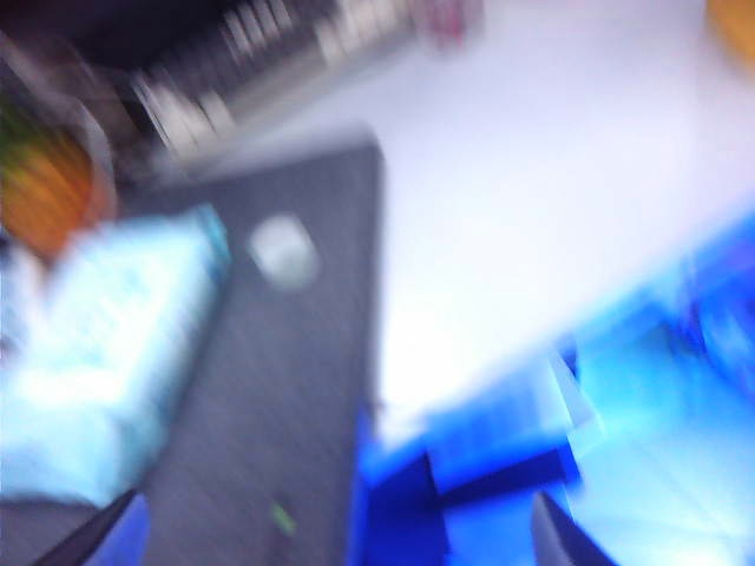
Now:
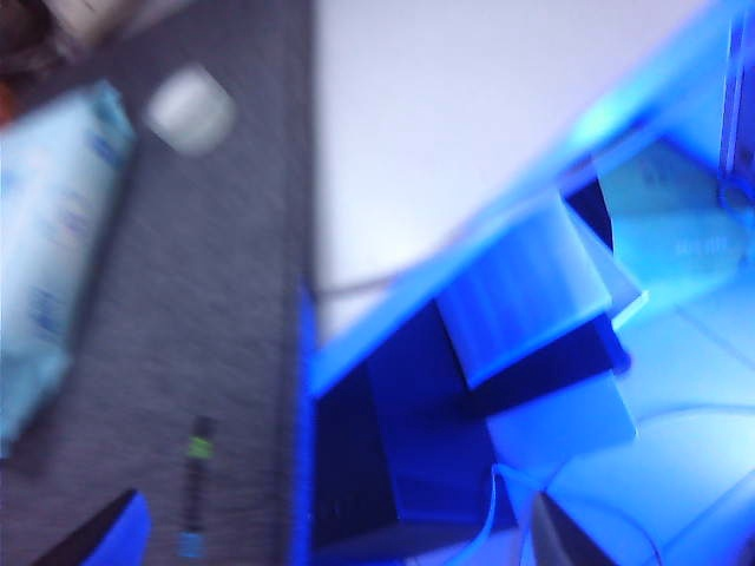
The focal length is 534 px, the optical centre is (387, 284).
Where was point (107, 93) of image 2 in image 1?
[214, 220]
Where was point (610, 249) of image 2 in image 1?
[574, 376]
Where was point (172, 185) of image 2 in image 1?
[261, 304]
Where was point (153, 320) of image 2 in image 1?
[241, 410]
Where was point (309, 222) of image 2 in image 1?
[366, 354]
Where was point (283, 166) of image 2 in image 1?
[352, 310]
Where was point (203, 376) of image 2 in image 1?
[282, 462]
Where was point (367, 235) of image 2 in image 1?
[408, 371]
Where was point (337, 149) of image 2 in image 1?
[390, 299]
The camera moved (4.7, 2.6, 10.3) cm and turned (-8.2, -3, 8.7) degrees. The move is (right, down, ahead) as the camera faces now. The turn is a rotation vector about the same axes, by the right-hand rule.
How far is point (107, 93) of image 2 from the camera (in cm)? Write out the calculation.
In image 1: (214, 220)
Lens distortion: small
Without the rotation = (214, 220) rotated by (8.2, 3, -8.7) degrees = (227, 168)
Parallax in x = 227 - 107 = 120 px
Pixels from centre = 227 - 387 = -160 px
Depth = (focal length * move right - pixels from centre * move ahead) / parallax = (534 * 4.7 - (-160) * 10.3) / 120 = (2509.8 - (-1648)) / 120 = 4157.8 / 120 = 34.6 cm
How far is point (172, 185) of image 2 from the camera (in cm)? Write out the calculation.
In image 1: (261, 304)
Lens distortion: small
Without the rotation = (261, 304) rotated by (8.2, 3, -8.7) degrees = (289, 244)
Parallax in x = 289 - 172 = 117 px
Pixels from centre = 289 - 387 = -98 px
Depth = (focal length * move right - pixels from centre * move ahead) / parallax = (534 * 4.7 - (-98) * 10.3) / 117 = (2509.8 - (-1009.4)) / 117 = 3519.2 / 117 = 30.1 cm
